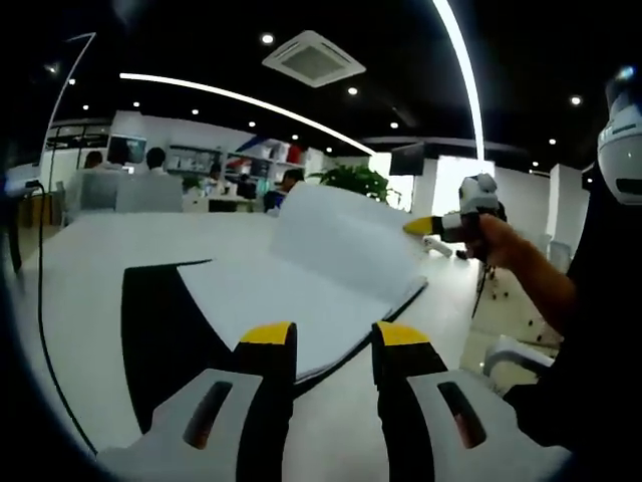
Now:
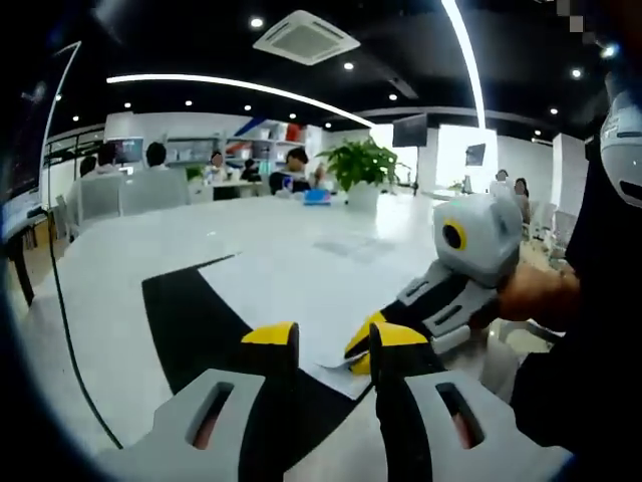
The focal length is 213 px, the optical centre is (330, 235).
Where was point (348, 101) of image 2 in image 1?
[350, 127]
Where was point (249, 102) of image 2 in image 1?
[253, 119]
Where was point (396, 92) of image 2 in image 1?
[398, 121]
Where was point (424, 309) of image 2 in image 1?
hidden
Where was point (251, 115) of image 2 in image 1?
[254, 133]
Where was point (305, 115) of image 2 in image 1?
[307, 138]
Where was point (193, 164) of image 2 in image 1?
[192, 174]
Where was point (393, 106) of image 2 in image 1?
[394, 135]
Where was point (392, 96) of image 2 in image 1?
[394, 125]
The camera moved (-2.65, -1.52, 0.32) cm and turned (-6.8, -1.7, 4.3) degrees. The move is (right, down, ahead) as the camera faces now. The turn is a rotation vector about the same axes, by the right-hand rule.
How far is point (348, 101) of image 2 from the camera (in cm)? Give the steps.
Same point in image 1: (350, 127)
Lens distortion: too large to triangulate
Depth ~ 459.2 cm
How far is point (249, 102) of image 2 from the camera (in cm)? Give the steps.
Same point in image 1: (253, 119)
Lens distortion: too large to triangulate
Depth ~ 440.0 cm
